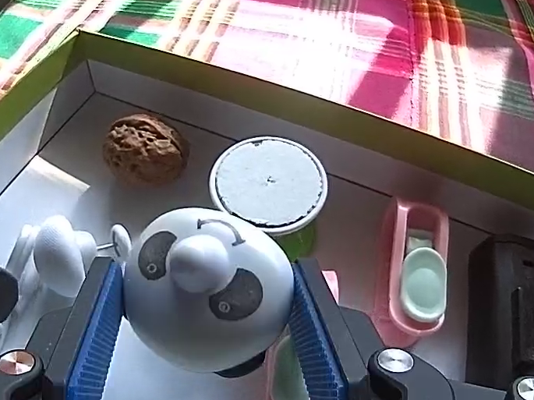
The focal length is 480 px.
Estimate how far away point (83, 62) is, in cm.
19.7
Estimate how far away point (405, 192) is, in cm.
15.7
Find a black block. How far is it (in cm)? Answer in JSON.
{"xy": [511, 313], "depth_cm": 11.2}
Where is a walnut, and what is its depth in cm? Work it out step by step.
Position in the image: (146, 148)
Opposite edges: (103, 145), (189, 152)
Span in pixels = sqrt((189 - 103)^2 + (152 - 145)^2) = 86 px
Actual span: about 3.0 cm
Depth = focal length * actual span / span in pixels = 480 * 3.0 / 86 = 16.7 cm
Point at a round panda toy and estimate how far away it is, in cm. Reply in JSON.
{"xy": [207, 298], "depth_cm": 10.6}
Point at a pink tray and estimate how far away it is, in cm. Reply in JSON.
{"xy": [418, 274], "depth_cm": 12.3}
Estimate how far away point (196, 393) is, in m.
0.127
